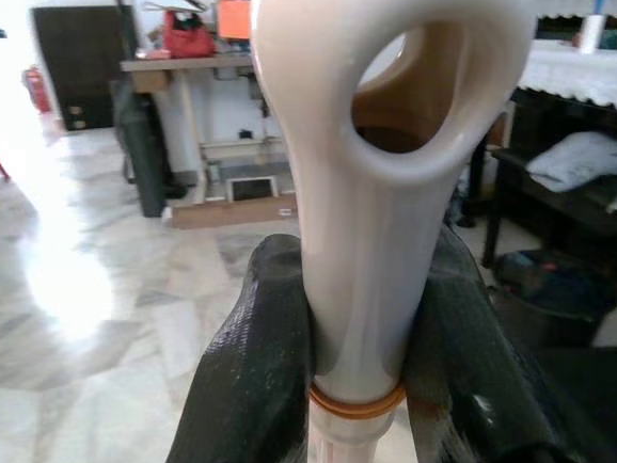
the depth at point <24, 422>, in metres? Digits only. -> 1.057
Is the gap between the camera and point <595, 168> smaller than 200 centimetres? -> Yes.
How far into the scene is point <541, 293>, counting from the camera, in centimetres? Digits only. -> 98.4
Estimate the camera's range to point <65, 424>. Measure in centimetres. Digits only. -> 104.8
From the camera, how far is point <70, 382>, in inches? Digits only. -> 45.5
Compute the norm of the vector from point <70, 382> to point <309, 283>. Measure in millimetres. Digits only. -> 1310
